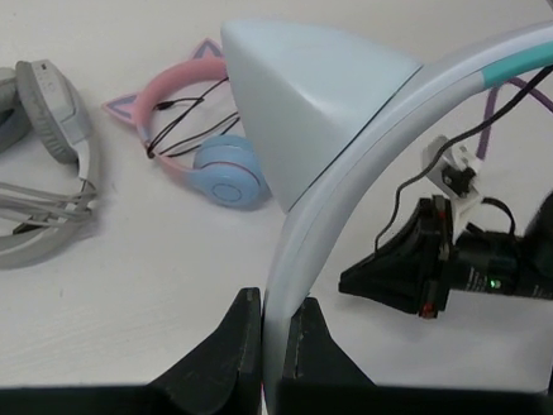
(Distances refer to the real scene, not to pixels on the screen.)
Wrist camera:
measured distance the spot at pixel 62,170 to the spot at pixel 400,291 ... 40 centimeters
the spot at pixel 538,137 depth ... 69 centimeters
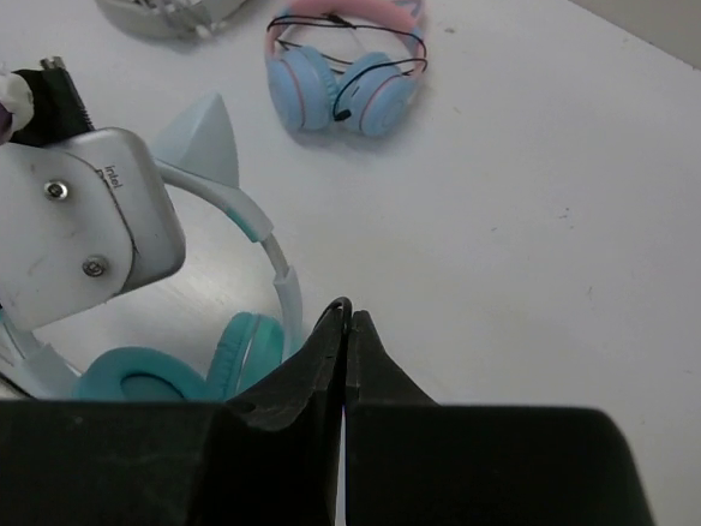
measured distance the spot at pixel 597,168 to the spot at pixel 273,196 ... 37 centimeters
the spot at pixel 273,196 depth ... 50 centimeters
